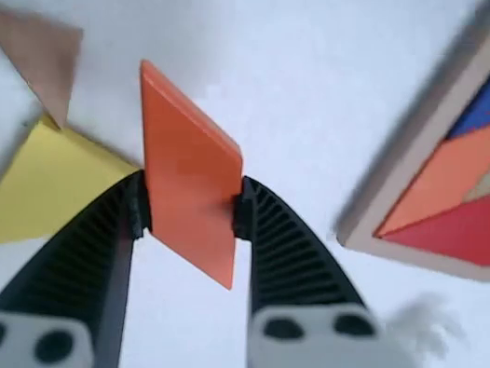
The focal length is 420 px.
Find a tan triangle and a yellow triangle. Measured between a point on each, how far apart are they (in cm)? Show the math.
Tan triangle: at (34, 51), depth ~ 13.0 cm
Yellow triangle: at (44, 186), depth ~ 15.2 cm
Offset in the image plane ~ 4.4 cm
Depth offset = 15.2 - 13.0 = 2.2 cm
Distance = sqrt(offset in the image plane**2 + depth offset**2) = sqrt(4.4**2 + 2.2**2) = 4.9 cm
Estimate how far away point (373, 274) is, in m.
0.201
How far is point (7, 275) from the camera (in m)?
0.177
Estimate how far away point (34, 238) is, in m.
0.161
